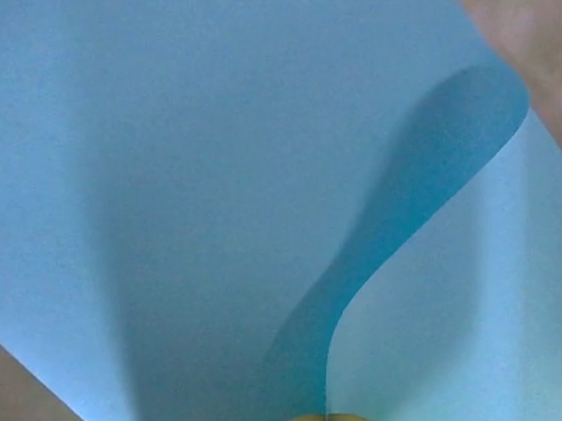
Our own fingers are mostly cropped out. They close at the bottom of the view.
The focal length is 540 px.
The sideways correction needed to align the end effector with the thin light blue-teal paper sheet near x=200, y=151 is 21 mm left.
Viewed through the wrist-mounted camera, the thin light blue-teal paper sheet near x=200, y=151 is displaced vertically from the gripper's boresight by 42 mm up.
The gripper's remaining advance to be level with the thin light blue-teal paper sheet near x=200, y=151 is 14 mm.
